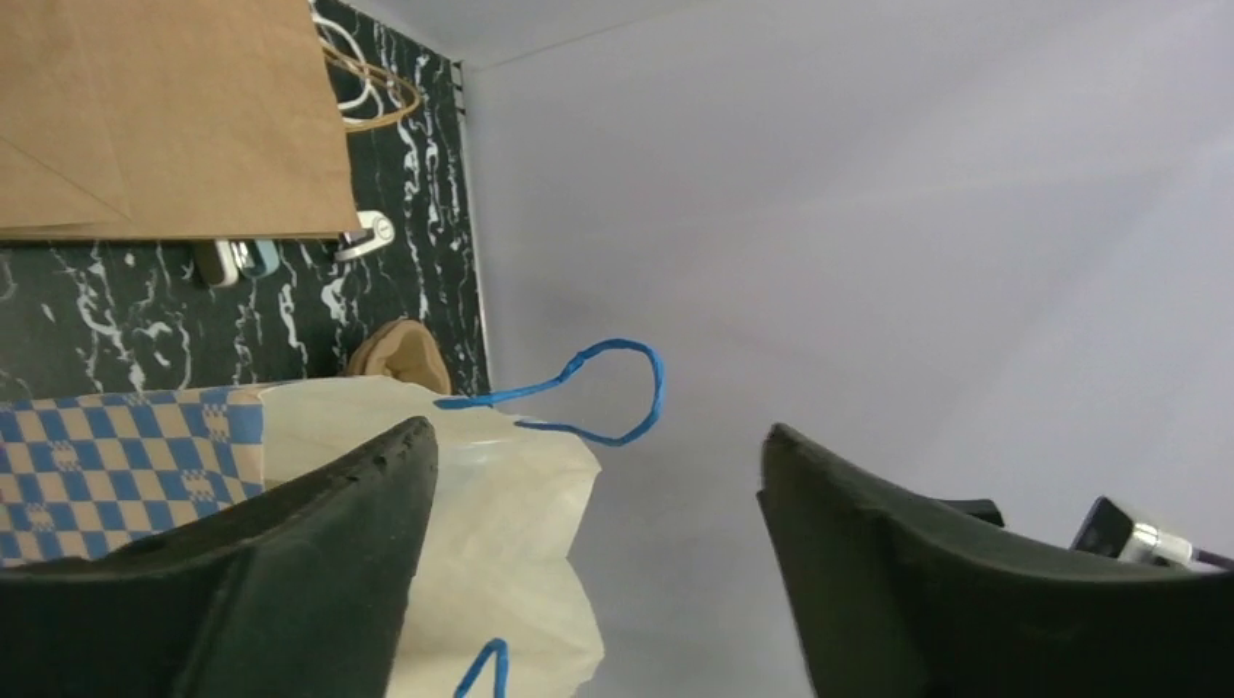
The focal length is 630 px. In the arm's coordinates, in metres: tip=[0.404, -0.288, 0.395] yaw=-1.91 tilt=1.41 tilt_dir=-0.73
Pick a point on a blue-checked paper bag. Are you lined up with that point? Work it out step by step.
Blue-checked paper bag: at (121, 464)
Where the gripper would land if it went straight down: (199, 453)
Offset right in the picture ~ 0.000 m
Offset up in the picture ~ -0.002 m
Picture right, in the arm's axes = (cos(yaw), sin(yaw)) = (cos(-1.91), sin(-1.91)) = (-0.333, -0.943)
Picture up, in the arm's axes = (-sin(yaw), cos(yaw)) = (0.943, -0.333)
Move = offset right * picture right + offset up * picture up = 0.000 * (-0.333, -0.943) + (-0.002) * (0.943, -0.333) = (-0.002, 0.001) m
New position = tip + move = (0.404, -0.288) + (-0.002, 0.001) = (0.402, -0.287) m
Length of the move = sqrt((-0.002)**2 + 0.001**2) = 0.002 m
Lined up (within 0.02 m)? 0.002 < 0.02, so yes
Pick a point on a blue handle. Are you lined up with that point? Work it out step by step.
Blue handle: at (451, 403)
Where the gripper would land if it went straight down: (199, 453)
Offset right in the picture ~ 0.103 m
Offset up in the picture ~ 0.034 m
Picture right, in the arm's axes = (cos(yaw), sin(yaw)) = (cos(-1.91), sin(-1.91)) = (-0.333, -0.943)
Picture up, in the arm's axes = (-sin(yaw), cos(yaw)) = (0.943, -0.333)
Move = offset right * picture right + offset up * picture up = 0.103 * (-0.333, -0.943) + 0.034 * (0.943, -0.333) = (-0.002, -0.108) m
New position = tip + move = (0.404, -0.288) + (-0.002, -0.108) = (0.402, -0.396) m
Length of the move = sqrt((-0.002)**2 + (-0.108)**2) = 0.108 m
Lined up (within 0.02 m)? 0.108 >= 0.02, so no
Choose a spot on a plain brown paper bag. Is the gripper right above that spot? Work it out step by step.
Plain brown paper bag: at (173, 138)
Where the gripper would land if it went straight down: (199, 453)
Offset right in the picture ~ 0.078 m (measured parallel to the ground, though from here the point appears left of the landing spot)
Offset up in the picture ~ 0.217 m
Picture right, in the arm's axes = (cos(yaw), sin(yaw)) = (cos(-1.91), sin(-1.91)) = (-0.333, -0.943)
Picture up, in the arm's axes = (-sin(yaw), cos(yaw)) = (0.943, -0.333)
Move = offset right * picture right + offset up * picture up = 0.078 * (-0.333, -0.943) + 0.217 * (0.943, -0.333) = (0.179, -0.146) m
New position = tip + move = (0.404, -0.288) + (0.179, -0.146) = (0.583, -0.434) m
Length of the move = sqrt(0.179**2 + (-0.146)**2) = 0.231 m
Lined up (within 0.02 m)? 0.231 >= 0.02, so no
